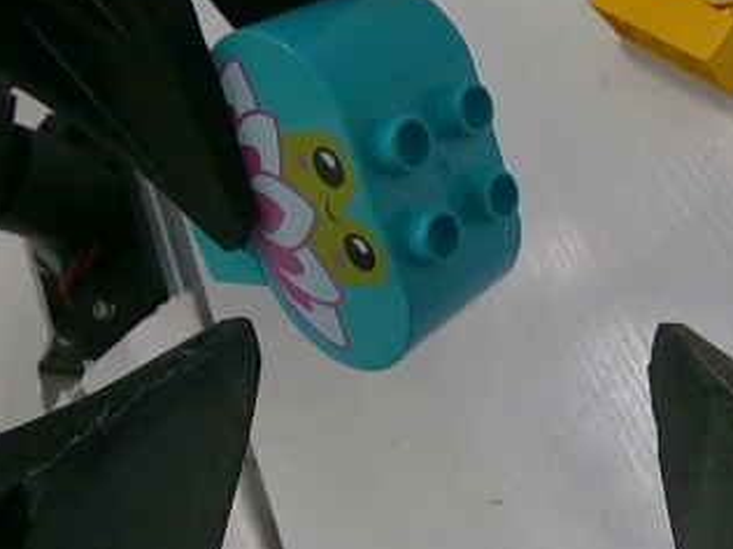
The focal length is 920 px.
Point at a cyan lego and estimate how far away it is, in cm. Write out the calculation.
Pixel: (385, 189)
Endpoints: (293, 13), (406, 353)
Apparent size = sqrt((406 - 293)^2 + (353 - 13)^2) = 358 px
Physical size ≈ 5.8 cm
Depth = focal length * physical size / apparent size = 920 * 5.8 / 358 = 14.9 cm
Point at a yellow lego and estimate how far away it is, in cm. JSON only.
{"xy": [701, 8], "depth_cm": 33.7}
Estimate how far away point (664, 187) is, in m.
0.359
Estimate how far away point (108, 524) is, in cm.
9.3
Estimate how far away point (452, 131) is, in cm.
15.0
